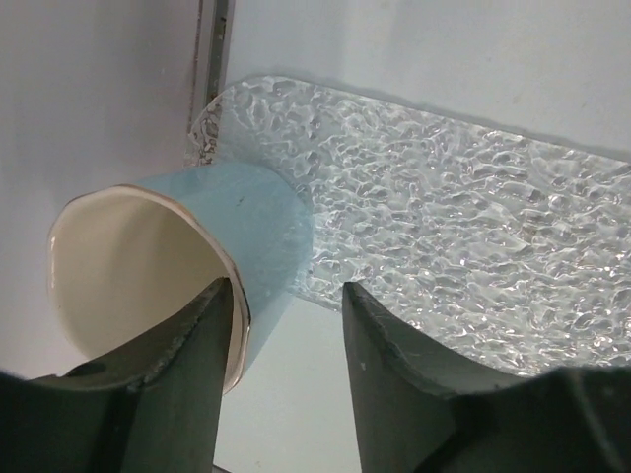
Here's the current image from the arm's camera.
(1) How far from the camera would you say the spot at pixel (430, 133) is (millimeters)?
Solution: Maybe 209 millimeters.
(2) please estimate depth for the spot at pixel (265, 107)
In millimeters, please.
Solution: Roughly 228 millimeters.
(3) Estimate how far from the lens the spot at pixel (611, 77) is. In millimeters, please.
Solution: Somewhere near 184 millimeters.
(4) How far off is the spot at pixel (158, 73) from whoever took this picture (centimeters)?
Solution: Its depth is about 23.7 centimeters.
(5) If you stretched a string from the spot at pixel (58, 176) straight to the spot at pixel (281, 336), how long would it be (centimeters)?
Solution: 15.5 centimeters
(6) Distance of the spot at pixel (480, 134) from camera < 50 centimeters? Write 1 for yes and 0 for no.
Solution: 1
